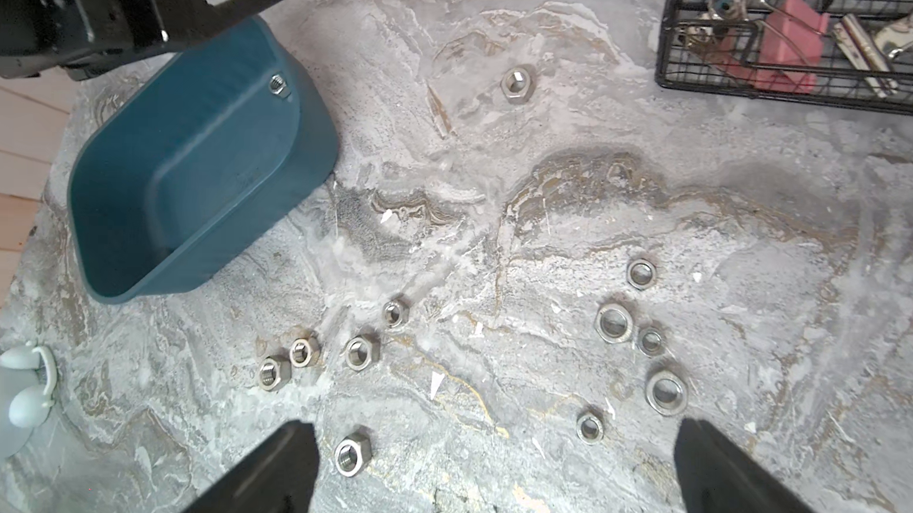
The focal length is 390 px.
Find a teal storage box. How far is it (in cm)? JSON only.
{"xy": [198, 166], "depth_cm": 41.3}
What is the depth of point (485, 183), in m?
0.319
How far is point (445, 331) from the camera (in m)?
0.304
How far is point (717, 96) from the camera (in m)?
0.280
